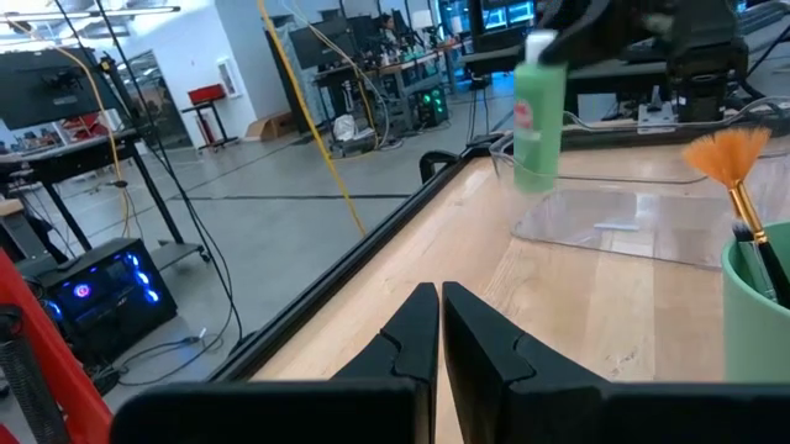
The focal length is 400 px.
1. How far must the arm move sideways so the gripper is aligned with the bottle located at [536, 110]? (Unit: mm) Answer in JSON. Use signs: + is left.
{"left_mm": -126}
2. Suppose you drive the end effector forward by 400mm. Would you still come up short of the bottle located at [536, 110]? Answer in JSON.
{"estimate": false}
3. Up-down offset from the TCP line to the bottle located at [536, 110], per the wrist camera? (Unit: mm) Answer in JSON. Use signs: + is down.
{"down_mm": -29}
